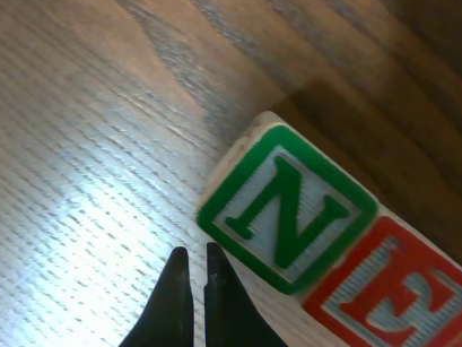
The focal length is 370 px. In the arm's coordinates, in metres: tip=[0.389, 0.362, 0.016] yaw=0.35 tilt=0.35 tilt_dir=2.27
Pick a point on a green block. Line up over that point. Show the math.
Green block: pixel (288, 210)
Going straight down, the gripper lands at: (194, 246)
Offset right in the image ≈ 0.024 m
Offset up in the image ≈ 0.021 m
Image right, in the arm's axes = (cos(yaw), sin(yaw)) = (cos(0.35), sin(0.35)) = (0.939, 0.343)
Image up, in the arm's axes = (-sin(yaw), cos(yaw)) = (-0.343, 0.939)
Move = offset right * image right + offset up * image up = 0.024 * (0.939, 0.343) + 0.021 * (-0.343, 0.939) = (0.015, 0.028) m
Goal = tip + move = (0.389, 0.362) + (0.015, 0.028) = (0.404, 0.390) m
Distance to move = sqrt(0.015^2 + 0.028^2) = 0.032 m
Lined up already (within 0.02 m)? 0.032 >= 0.02, so no
